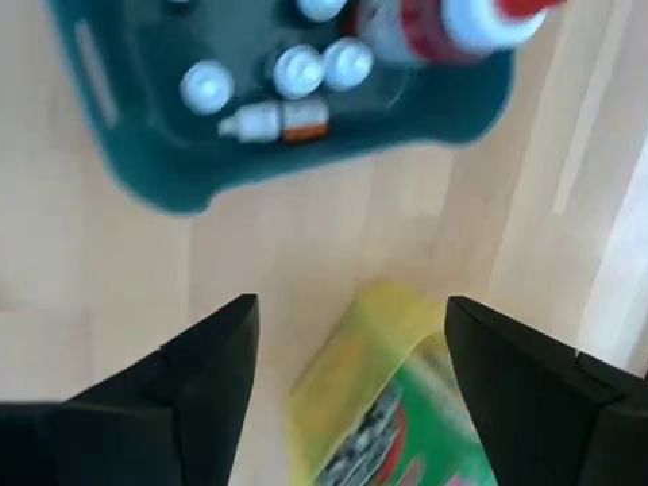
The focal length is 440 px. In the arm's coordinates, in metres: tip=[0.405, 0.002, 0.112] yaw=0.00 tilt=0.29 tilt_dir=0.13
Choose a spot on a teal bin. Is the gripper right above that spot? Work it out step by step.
Teal bin: pixel (134, 41)
Spot straight below the gripper: (266, 201)
Gap right in the picture ≈ -0.055 m
Gap up in the picture ≈ 0.074 m
Picture right, in the arm's axes = (cos(yaw), sin(yaw)) = (cos(0.00), sin(0.00)) = (1.000, 0.000)
Picture up, in the arm's axes = (-sin(yaw), cos(yaw)) = (0.000, 1.000)
Move = gap right * picture right + gap up * picture up = -0.055 * (1.000, 0.000) + 0.074 * (0.000, 1.000) = (-0.055, 0.074) m
Target = tip + move = (0.405, 0.002) + (-0.055, 0.074) = (0.350, 0.076) m
Distance to move = sqrt((-0.055)^2 + 0.074^2) = 0.092 m
Lined up (within 0.02 m)? 0.092 >= 0.02, so no
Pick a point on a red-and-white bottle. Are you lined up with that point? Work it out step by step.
Red-and-white bottle: pixel (419, 33)
Spot straight below the gripper: (266, 201)
Gap right in the picture ≈ 0.040 m
Gap up in the picture ≈ 0.072 m
Picture right, in the arm's axes = (cos(yaw), sin(yaw)) = (cos(0.00), sin(0.00)) = (1.000, 0.000)
Picture up, in the arm's axes = (-sin(yaw), cos(yaw)) = (0.000, 1.000)
Move = gap right * picture right + gap up * picture up = 0.040 * (1.000, 0.000) + 0.072 * (0.000, 1.000) = (0.040, 0.072) m
Target = tip + move = (0.405, 0.002) + (0.040, 0.072) = (0.445, 0.074) m
Distance to move = sqrt(0.040^2 + 0.072^2) = 0.082 m
Lined up (within 0.02 m)? 0.082 >= 0.02, so no
